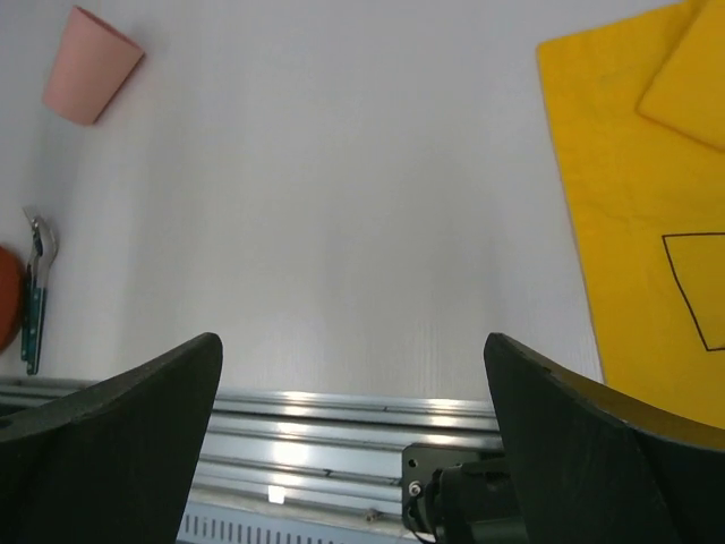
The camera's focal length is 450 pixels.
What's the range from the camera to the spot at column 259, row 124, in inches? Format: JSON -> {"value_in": 20}
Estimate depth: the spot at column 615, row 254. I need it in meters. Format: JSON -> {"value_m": 0.35}
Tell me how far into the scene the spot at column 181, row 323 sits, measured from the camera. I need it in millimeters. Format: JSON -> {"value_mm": 502}
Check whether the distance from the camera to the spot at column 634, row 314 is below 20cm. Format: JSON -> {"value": false}
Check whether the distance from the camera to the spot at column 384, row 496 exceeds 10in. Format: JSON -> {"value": true}
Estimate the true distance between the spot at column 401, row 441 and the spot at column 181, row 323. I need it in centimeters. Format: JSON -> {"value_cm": 28}
